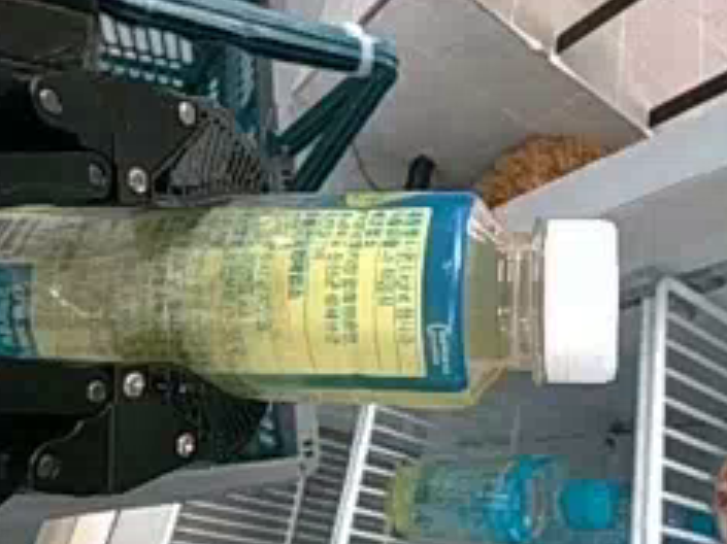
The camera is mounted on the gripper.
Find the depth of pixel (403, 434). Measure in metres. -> ~0.594 m.
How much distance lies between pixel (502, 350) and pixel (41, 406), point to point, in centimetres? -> ~9.3 cm.
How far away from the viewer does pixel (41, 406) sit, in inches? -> ~4.9 in.
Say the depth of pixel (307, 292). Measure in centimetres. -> ~16.0 cm.
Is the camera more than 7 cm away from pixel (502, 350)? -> Yes.
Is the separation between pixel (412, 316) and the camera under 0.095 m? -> No.
